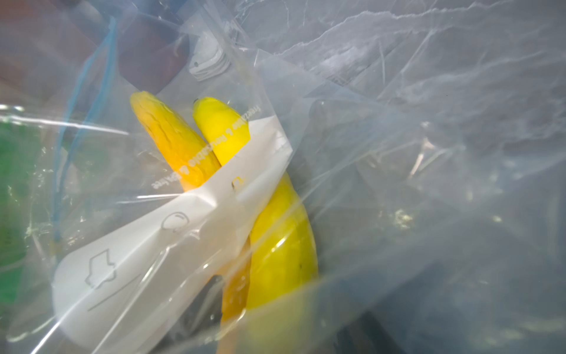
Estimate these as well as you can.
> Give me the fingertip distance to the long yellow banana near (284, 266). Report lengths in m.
0.011 m.
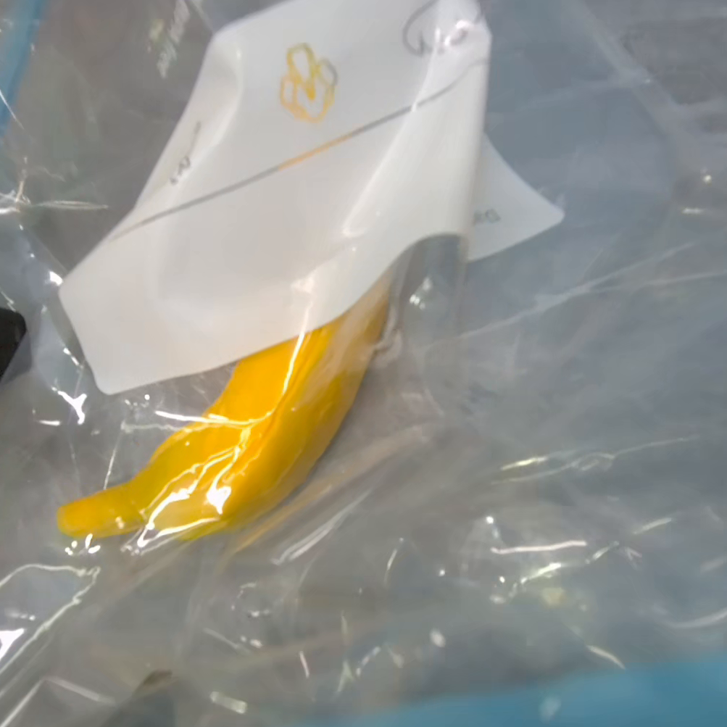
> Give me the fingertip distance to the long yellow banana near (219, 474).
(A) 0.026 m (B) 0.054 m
(B) 0.054 m
